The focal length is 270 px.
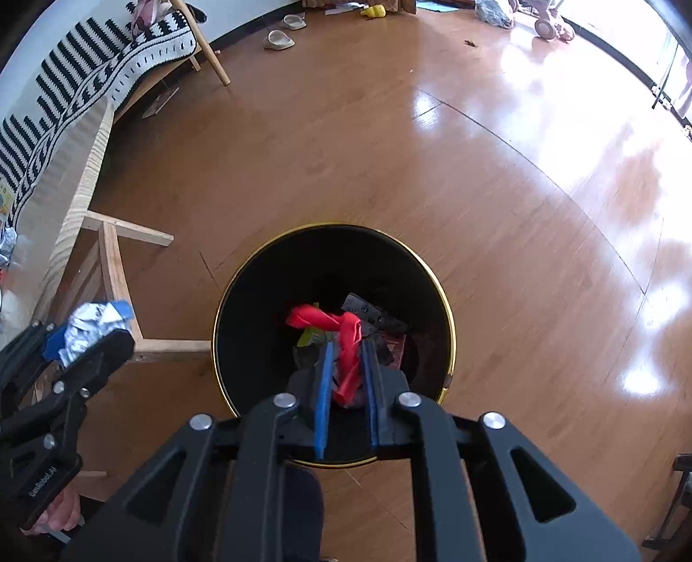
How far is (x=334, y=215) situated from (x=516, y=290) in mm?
439

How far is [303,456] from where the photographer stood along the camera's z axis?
2.51 inches

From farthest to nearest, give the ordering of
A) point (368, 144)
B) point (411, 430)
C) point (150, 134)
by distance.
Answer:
point (150, 134), point (368, 144), point (411, 430)

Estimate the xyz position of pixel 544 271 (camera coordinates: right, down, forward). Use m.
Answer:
(0.444, -0.023, 0.490)

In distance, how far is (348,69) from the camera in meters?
0.812

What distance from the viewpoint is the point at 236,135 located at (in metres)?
0.780

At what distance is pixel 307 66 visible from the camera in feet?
2.852

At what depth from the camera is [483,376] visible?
1.494 ft

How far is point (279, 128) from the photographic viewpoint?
2.454ft

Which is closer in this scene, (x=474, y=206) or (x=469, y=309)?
(x=469, y=309)

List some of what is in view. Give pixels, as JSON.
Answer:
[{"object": "red scrap", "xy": [347, 343]}, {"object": "bin", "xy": [445, 294]}]

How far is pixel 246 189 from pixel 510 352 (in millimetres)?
756

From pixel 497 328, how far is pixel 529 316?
82 millimetres

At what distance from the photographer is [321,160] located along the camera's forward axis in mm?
671

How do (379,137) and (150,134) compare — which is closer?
(379,137)

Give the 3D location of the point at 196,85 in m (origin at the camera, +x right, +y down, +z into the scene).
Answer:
(-0.833, -1.087, 1.041)

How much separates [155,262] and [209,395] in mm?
439

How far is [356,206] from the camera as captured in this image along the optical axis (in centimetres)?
61.0
